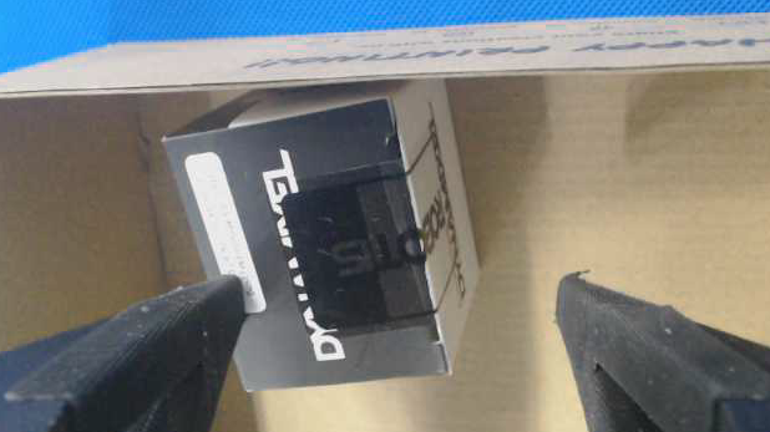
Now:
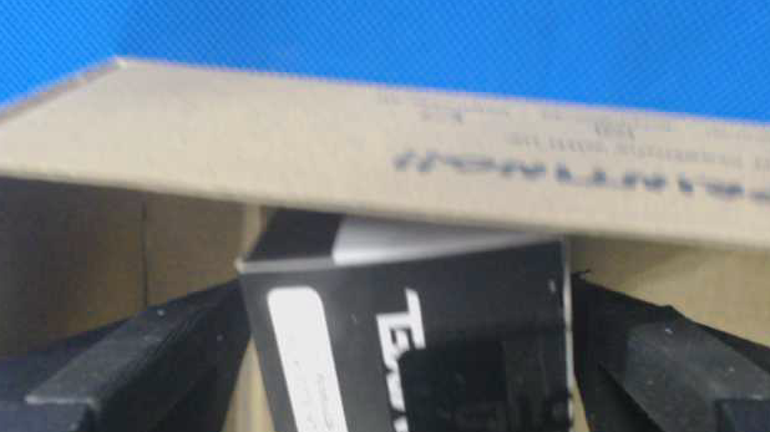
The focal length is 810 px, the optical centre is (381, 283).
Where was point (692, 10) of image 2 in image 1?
out of view
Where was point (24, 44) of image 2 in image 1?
[21, 33]
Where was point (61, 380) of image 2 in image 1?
on the gripper
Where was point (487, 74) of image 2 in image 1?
out of view
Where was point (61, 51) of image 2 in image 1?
[47, 34]
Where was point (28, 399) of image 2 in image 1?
on the gripper
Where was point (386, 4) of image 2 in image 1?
out of view
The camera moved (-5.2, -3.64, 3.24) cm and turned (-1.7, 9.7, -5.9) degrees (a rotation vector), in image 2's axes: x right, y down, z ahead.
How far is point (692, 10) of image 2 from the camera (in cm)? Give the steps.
In image 1: out of view, so can't triangulate
Depth ≈ 15.1 cm
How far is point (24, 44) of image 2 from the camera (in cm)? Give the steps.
In image 1: (21, 33)
Lens distortion: small
Without the rotation = (21, 33) rotated by (1.7, -9.7, 5.9) degrees = (-130, -66)
Shift in x = -130 − 24 = -154 px
Pixels from centre = -130 − 381 = -511 px
Depth = (focal length × move right − pixels from centre × move ahead) / shift = (810 × (-5.2) − (-511) × 3.24) / (-154) = (-4212 − (-1655.64)) / (-154) = -2556.36 / (-154) = 16.6 cm
